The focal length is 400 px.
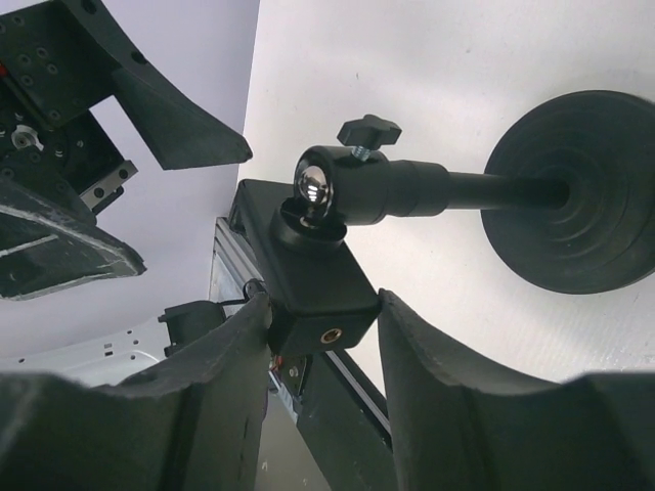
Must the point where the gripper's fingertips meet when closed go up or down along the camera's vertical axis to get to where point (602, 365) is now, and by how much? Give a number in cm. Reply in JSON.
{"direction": "down", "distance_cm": 4.6}

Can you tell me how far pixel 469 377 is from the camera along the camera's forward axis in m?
0.070

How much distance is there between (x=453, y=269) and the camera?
0.303m

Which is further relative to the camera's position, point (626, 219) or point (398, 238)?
point (398, 238)

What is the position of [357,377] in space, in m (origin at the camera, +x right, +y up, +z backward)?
(0.031, -0.134, -0.420)

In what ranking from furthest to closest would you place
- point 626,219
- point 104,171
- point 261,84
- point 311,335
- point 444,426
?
point 261,84 > point 104,171 > point 626,219 > point 311,335 > point 444,426

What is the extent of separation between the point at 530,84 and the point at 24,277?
0.296 metres

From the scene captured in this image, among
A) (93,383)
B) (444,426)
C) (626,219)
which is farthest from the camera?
(93,383)

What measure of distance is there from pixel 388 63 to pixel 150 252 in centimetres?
59.3

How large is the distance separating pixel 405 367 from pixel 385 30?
352 millimetres

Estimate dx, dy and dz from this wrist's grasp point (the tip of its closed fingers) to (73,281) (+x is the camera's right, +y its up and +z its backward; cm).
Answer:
(-11.5, 0.4, -3.1)

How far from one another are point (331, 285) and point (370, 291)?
0.014m

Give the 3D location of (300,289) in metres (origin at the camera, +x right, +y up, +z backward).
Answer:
(-0.009, -0.012, -0.122)

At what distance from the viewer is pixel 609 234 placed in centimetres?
20.1

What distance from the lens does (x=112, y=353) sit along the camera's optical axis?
455mm

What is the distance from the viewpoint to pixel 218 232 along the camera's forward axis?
803 millimetres

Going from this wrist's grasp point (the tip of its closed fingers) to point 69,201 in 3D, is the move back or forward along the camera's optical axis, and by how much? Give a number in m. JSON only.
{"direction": "forward", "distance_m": 0.057}

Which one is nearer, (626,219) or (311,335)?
(311,335)

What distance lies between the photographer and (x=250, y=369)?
0.330 ft

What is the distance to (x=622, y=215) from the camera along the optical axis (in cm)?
19.6

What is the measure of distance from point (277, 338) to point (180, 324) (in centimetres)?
40.3

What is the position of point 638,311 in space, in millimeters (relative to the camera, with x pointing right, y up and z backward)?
(158, -31, -202)

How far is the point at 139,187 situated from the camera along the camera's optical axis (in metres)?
0.697

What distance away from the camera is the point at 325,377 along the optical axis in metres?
0.470

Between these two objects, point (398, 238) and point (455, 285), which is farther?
point (398, 238)

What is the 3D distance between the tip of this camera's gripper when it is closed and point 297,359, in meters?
0.390

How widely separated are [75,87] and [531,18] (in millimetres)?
270
